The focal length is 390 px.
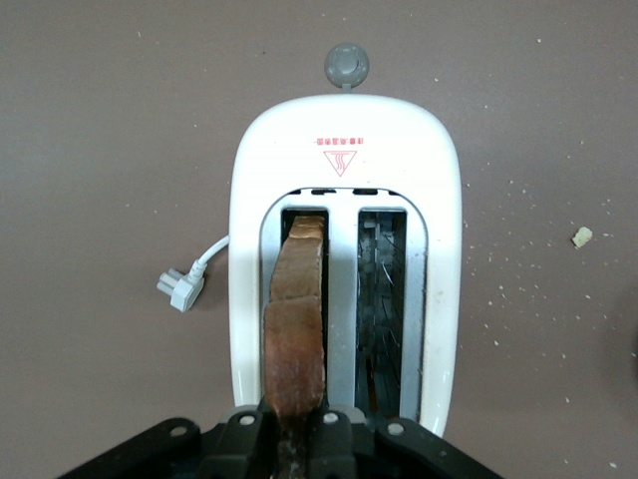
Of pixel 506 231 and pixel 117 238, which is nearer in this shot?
pixel 506 231

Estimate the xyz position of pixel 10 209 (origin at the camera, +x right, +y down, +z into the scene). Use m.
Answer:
(-0.314, -0.035, 0.386)

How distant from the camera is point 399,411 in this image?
0.219 meters

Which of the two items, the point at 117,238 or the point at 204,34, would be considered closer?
the point at 204,34

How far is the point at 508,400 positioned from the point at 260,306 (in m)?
0.294

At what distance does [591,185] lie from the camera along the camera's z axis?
0.347m

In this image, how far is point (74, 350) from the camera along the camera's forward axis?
39.8cm

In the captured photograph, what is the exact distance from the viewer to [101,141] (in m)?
0.372

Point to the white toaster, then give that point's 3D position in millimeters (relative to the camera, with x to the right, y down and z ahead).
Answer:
(344, 126), at (11, -60, 198)

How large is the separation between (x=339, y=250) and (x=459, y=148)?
0.203 metres

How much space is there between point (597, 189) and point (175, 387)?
0.448m

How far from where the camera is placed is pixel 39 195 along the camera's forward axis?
38.2 centimetres

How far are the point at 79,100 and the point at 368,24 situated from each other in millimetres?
283

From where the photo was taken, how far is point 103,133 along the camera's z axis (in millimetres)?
371

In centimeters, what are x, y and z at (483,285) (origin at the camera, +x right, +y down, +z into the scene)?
(15.3, 4.0, 36.3)

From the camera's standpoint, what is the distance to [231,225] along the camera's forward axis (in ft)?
0.694

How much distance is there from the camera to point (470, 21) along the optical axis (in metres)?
0.339

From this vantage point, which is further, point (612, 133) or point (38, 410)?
point (38, 410)
